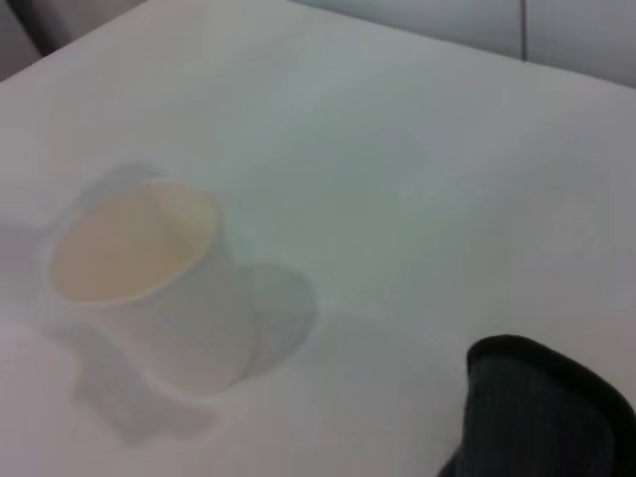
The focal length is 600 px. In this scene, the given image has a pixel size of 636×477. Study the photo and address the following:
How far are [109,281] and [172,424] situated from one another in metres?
0.072

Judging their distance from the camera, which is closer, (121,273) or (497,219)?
(121,273)

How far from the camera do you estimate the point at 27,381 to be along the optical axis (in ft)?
1.047

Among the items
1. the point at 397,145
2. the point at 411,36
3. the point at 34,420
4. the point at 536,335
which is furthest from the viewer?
the point at 411,36

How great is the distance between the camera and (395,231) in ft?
1.099

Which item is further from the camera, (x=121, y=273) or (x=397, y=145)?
(x=397, y=145)

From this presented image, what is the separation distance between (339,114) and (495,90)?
0.350 ft

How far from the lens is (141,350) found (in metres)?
0.253

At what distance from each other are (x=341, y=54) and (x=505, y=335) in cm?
29.9

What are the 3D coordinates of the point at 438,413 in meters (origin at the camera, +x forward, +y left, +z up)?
(0.255, -0.048, -0.073)

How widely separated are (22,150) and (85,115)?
5.8 cm

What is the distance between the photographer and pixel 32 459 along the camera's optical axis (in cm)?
28.5

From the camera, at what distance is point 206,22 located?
590 millimetres

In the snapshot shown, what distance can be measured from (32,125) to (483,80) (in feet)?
1.230

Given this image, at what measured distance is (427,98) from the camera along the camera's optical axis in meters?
0.417

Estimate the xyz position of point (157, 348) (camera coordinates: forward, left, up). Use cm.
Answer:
(25.0, 6.9, -4.5)

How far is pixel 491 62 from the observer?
0.429 m

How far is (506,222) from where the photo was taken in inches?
12.66

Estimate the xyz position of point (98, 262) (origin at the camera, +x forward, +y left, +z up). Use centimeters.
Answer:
(26.9, 10.0, -1.0)

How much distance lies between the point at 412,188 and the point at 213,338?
0.157m

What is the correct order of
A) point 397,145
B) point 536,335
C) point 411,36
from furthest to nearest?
1. point 411,36
2. point 397,145
3. point 536,335

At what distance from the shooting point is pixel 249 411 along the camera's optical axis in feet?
0.904

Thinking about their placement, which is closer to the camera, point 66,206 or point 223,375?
point 223,375
